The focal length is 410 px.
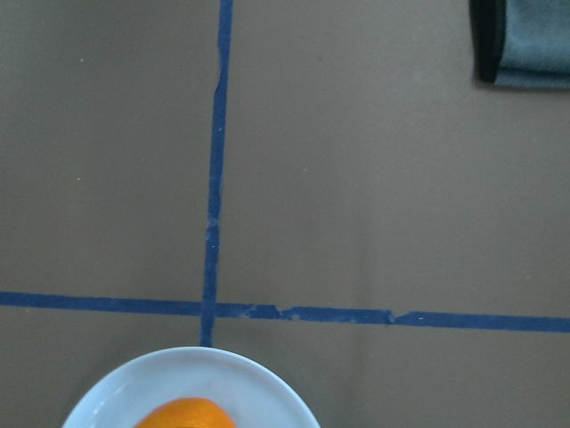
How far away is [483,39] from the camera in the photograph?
0.30 m

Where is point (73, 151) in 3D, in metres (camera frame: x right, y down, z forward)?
(-0.162, -0.047, 0.313)

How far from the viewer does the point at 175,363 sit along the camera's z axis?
0.28 meters

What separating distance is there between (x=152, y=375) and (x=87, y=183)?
148mm

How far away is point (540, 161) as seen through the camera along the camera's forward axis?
0.966 feet

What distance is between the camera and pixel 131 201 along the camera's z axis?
30.5 centimetres

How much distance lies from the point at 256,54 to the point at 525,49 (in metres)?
0.20

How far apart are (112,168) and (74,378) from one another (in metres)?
0.15

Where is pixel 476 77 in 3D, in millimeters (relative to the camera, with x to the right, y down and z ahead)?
(141, -100, 305)

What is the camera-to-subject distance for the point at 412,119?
0.30m

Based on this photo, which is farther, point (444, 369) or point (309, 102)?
point (309, 102)

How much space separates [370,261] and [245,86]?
0.16 m

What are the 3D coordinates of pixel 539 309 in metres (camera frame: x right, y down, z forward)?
(0.173, 0.067, 0.281)

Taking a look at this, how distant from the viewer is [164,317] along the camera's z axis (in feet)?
0.96

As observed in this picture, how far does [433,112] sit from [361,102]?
0.174 ft

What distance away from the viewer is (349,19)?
31.6cm

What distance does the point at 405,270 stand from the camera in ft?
0.95

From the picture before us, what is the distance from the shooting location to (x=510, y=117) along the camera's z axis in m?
0.30

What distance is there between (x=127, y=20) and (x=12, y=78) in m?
0.10

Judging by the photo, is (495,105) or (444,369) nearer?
(444,369)

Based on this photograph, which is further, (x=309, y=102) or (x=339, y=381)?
(x=309, y=102)
